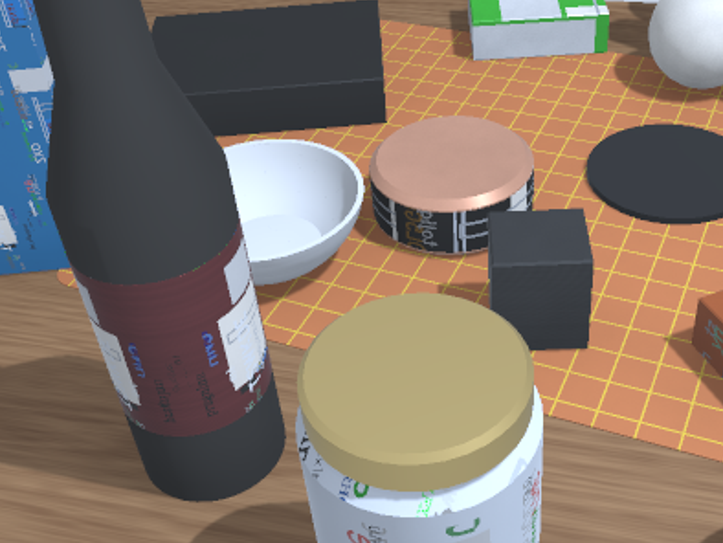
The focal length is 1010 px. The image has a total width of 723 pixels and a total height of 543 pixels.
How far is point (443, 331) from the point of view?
11.40 inches

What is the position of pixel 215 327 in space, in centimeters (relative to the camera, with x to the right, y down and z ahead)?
(-5.1, 2.0, 35.7)

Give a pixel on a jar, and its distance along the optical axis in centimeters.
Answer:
(424, 490), 26.3 centimeters

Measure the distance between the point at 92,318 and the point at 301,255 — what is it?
13.1 centimetres

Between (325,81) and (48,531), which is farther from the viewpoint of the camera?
(325,81)

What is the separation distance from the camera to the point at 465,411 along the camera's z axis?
0.870 feet

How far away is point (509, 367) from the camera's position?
0.905ft

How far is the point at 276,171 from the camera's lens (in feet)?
1.80

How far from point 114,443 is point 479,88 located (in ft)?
1.07

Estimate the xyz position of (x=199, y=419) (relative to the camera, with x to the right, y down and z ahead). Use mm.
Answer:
(-60, 55, 378)

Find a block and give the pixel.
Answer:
(542, 276)

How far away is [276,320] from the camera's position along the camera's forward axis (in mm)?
487

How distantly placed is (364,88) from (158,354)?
288 mm

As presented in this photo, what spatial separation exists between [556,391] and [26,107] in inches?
10.69

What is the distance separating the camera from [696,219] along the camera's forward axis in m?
0.51

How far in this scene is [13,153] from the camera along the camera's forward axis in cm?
48.7

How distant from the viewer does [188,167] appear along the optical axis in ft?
1.06
